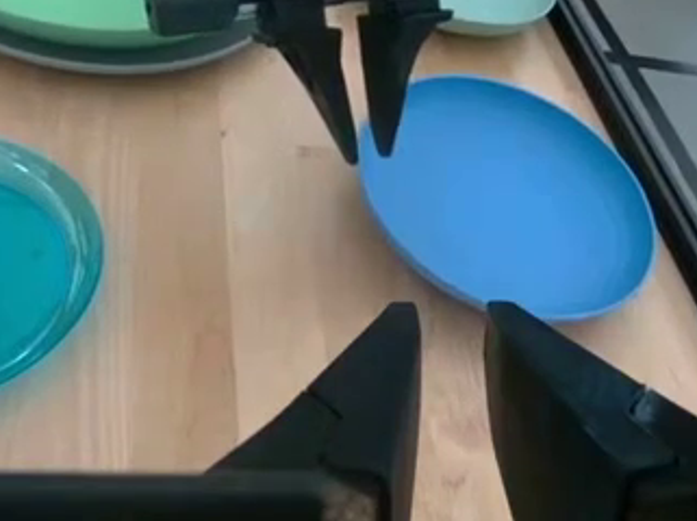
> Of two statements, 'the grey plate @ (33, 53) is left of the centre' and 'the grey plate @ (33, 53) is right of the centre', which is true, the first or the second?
the first
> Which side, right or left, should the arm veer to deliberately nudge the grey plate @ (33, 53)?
left
